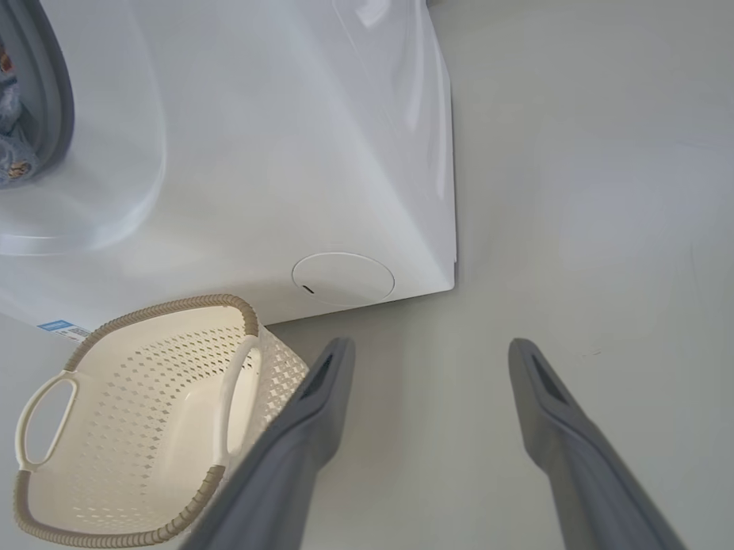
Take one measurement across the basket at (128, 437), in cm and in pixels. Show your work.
Real size ≈ 26.0 cm
Opposite edges: (49, 540), (238, 298)
Size in the image = √((238 - 49)² + (540 - 298)²) = 307 px
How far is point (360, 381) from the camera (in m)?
0.42
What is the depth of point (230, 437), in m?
0.30
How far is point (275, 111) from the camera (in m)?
0.23
